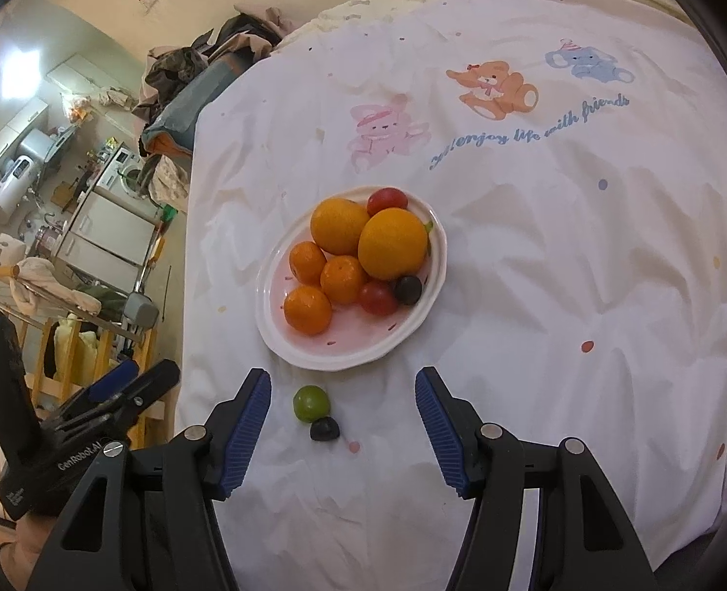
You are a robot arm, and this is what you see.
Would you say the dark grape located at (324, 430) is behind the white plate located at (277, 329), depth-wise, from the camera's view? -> No.
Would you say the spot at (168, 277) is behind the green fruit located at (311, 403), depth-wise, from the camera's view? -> Yes.
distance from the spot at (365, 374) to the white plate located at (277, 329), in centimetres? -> 10 cm.
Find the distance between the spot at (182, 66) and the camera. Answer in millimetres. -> 557 mm.
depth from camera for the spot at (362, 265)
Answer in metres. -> 0.25 m.
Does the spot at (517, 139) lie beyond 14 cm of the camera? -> Yes.
